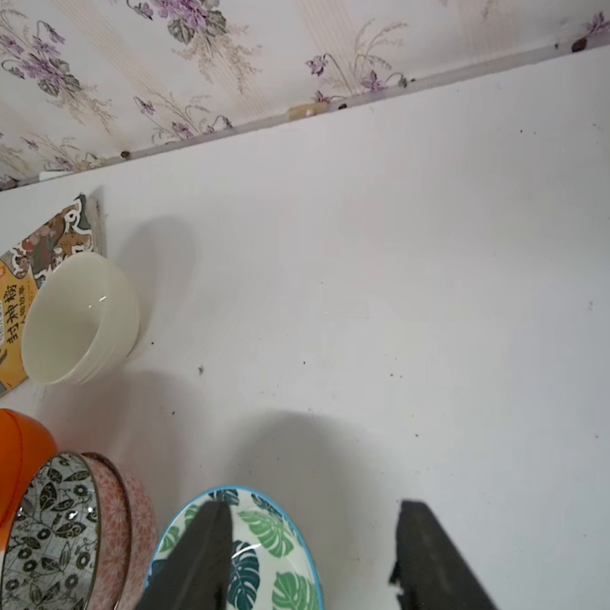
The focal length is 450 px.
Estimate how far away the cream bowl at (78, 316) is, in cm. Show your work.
Physical span ≈ 11.7 cm
Edge pixels: (80, 252), (80, 382)
Span in pixels = 382 - 252 = 130 px
Depth = focal length × physical span / span in pixels = 450 × 11.7 / 130 = 40.5 cm
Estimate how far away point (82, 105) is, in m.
0.531
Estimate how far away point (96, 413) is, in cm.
42.3
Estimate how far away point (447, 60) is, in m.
0.376
